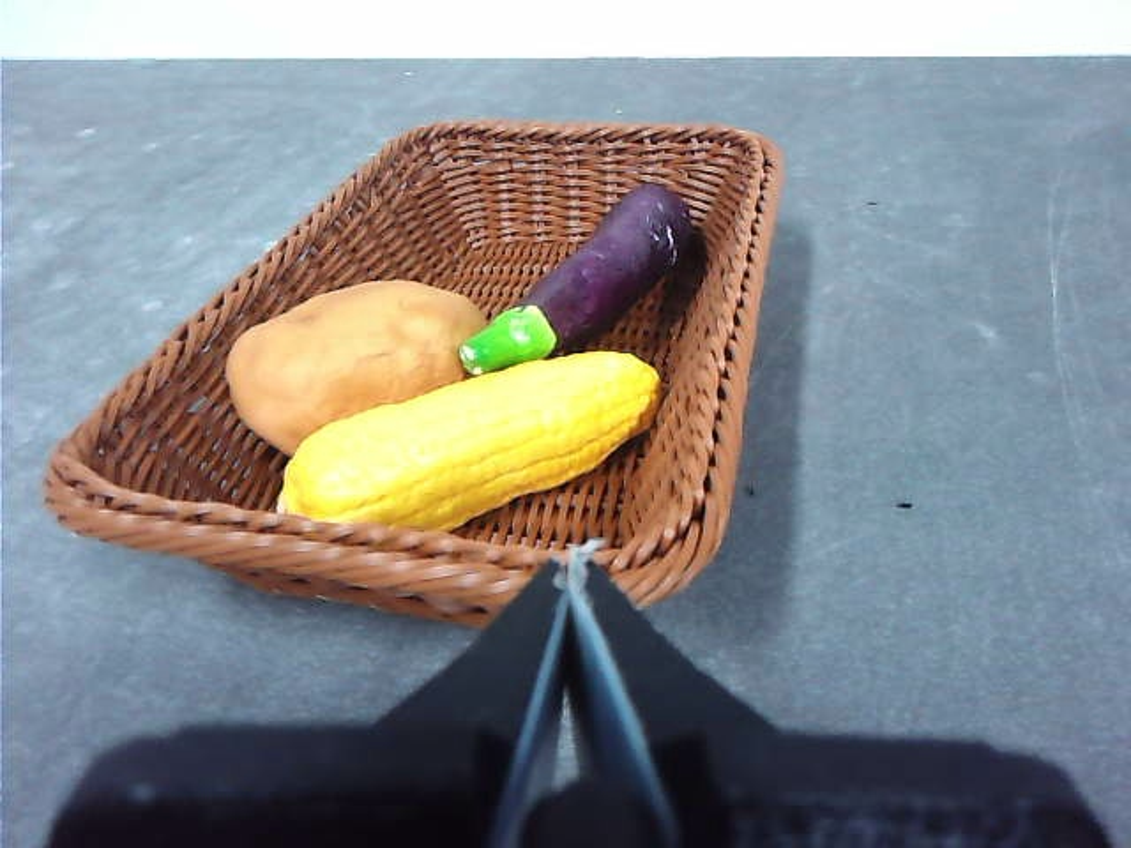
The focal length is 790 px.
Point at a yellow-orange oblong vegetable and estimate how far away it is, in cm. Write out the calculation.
Position in the image: (430, 460)
Opposite edges: (282, 508), (658, 392)
Size in the image = √((658 − 282)² + (508 − 392)²) = 393 px
Real size ≈ 12.9 cm
Depth = focal length × real size / size in the image = 790 × 12.9 / 393 = 25.9 cm
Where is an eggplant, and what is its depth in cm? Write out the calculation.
Position in the image: (638, 242)
Opposite edges: (557, 267), (611, 325)
Size in the image = √((611 − 557)² + (325 − 267)²) = 79 px
Real size ≈ 3.0 cm
Depth = focal length × real size / size in the image = 790 × 3.0 / 79 = 30.0 cm
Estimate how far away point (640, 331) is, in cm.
35.5
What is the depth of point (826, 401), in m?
0.323
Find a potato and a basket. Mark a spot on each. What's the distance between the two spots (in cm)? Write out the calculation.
Potato: at (356, 348), depth ≈ 25.4 cm
Basket: at (469, 207), depth ≈ 41.4 cm
Gap across the image ≈ 8.9 cm
Depth gap = 41.4 − 25.4 = 16.0 cm
Distance = √(gap across the image² + depth gap²) = √(8.9² + 16.0²) = 18.3 cm
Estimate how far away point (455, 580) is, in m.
0.182
